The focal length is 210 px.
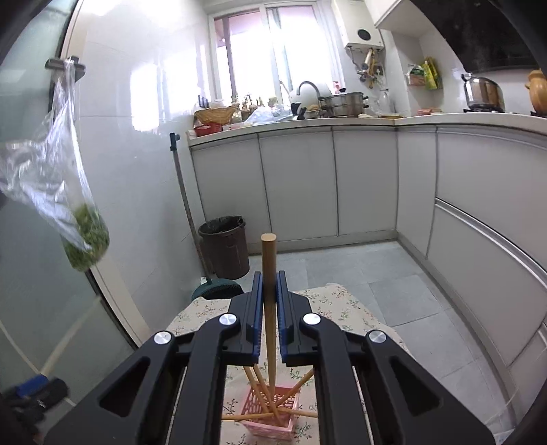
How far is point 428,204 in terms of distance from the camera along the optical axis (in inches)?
31.66

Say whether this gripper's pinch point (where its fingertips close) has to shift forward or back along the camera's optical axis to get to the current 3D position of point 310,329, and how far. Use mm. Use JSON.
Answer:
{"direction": "back", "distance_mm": 60}

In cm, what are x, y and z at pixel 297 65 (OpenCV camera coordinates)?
(24.3, -143.4, 145.9)

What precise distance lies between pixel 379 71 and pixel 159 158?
1.811 m

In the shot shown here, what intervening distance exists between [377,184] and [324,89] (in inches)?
32.35

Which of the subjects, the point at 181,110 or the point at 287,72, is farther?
the point at 287,72

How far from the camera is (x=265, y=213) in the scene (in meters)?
1.245

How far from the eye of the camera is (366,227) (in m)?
1.240

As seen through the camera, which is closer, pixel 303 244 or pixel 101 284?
pixel 101 284

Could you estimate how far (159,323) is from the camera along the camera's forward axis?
68.8 centimetres

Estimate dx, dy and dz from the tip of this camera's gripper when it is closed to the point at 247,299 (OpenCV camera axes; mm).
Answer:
(-12, -2, -35)

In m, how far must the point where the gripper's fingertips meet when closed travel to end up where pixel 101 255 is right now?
0.302

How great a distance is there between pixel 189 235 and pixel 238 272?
13.19 inches

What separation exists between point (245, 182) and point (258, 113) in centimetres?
41.1

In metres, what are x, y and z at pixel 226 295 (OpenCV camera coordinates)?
(-0.204, 0.325, 0.939)

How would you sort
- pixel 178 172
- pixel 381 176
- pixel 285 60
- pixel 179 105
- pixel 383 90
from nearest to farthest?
pixel 178 172 < pixel 179 105 < pixel 381 176 < pixel 383 90 < pixel 285 60

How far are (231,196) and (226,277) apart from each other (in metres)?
0.469

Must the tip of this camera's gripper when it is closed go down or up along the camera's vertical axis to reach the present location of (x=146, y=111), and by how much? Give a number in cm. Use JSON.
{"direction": "up", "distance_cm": 53.0}

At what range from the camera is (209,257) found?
1196 mm

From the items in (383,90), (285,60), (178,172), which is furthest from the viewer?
(285,60)

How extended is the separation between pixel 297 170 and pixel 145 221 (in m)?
0.817

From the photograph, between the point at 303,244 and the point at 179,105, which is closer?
the point at 179,105

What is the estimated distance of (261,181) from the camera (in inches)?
46.19

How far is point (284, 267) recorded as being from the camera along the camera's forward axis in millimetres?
1197

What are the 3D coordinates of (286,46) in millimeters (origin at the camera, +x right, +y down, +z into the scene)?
(149, -1639, 1395)

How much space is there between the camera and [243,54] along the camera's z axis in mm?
1468

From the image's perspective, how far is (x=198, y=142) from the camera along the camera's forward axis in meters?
1.091
